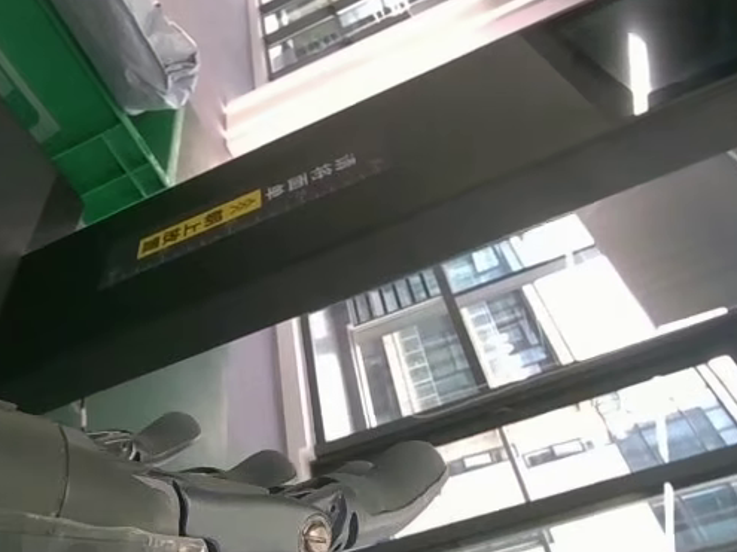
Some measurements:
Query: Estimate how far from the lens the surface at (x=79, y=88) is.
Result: 570 millimeters
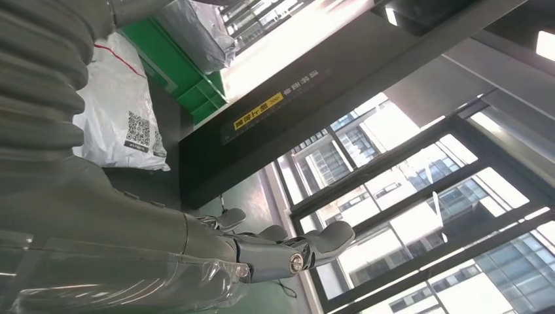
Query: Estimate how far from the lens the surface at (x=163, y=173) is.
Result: 434 millimeters
